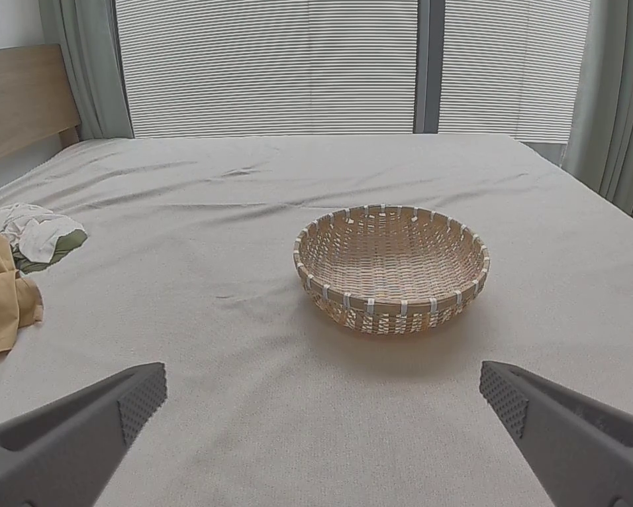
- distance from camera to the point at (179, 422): 35 centimeters
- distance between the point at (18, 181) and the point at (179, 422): 117 centimeters
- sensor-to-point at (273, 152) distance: 113 centimeters
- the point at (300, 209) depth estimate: 76 centimeters
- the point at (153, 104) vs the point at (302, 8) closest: the point at (302, 8)
